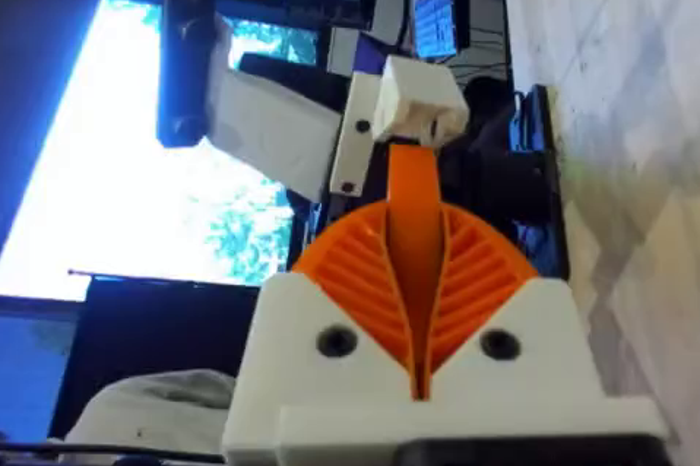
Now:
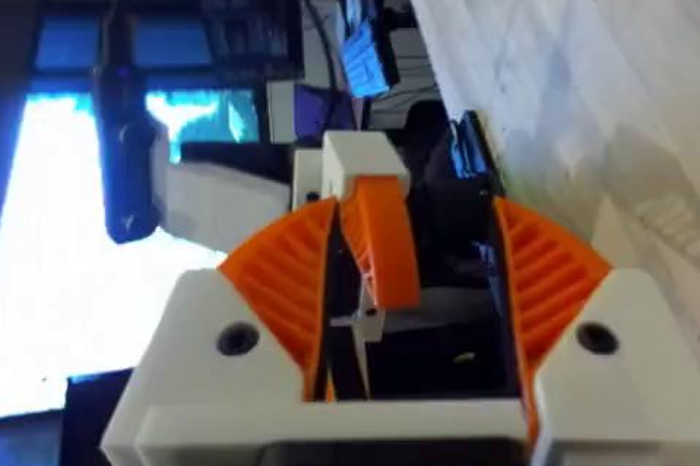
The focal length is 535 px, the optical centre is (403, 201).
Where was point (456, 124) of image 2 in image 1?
[522, 97]
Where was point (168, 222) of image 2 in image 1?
[216, 135]
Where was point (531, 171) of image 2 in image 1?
[594, 157]
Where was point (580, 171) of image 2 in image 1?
[650, 164]
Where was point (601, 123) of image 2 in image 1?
[687, 116]
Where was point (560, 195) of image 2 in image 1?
[622, 186]
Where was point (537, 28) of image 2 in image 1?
[637, 4]
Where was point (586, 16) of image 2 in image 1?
out of view
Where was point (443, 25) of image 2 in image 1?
out of view
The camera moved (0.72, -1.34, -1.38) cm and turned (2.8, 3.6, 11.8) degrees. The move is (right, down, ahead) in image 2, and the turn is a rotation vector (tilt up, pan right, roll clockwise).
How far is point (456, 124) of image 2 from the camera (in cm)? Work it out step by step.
Same point in image 1: (522, 97)
Lens distortion: small
Without the rotation = (522, 97) rotated by (-2.8, -3.6, -11.8) degrees = (466, 106)
Parallax in y = 106 - 124 = -18 px
Pixels from centre = 106 - 201 = -95 px
Depth = (focal length × move down - pixels from centre × move ahead) / parallax = (535 × (-1.34) - (-95) × (-1.38)) / (-18) = (-716.9 - 131.1) / (-18) = -848 / (-18) = 47.1 cm
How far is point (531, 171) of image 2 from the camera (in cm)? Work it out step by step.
Same point in image 1: (594, 157)
Lens distortion: small
Without the rotation = (594, 157) rotated by (-2.8, -3.6, -11.8) degrees = (546, 150)
Parallax in y = 150 - 171 = -21 px
Pixels from centre = 150 - 201 = -51 px
Depth = (focal length × move down - pixels from centre × move ahead) / parallax = (535 × (-1.34) - (-51) × (-1.38)) / (-21) = (-716.9 - 70.38) / (-21) = -787.28 / (-21) = 37.5 cm
